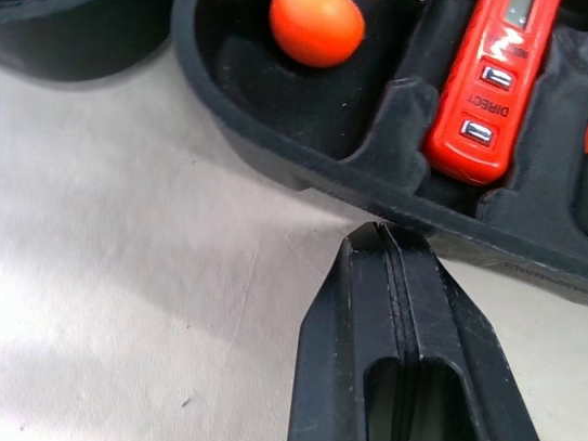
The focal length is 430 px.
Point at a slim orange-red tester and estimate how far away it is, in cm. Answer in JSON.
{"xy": [470, 141], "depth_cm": 9.9}
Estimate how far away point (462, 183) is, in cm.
10.6
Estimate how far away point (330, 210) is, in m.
0.109
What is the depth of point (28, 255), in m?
0.097
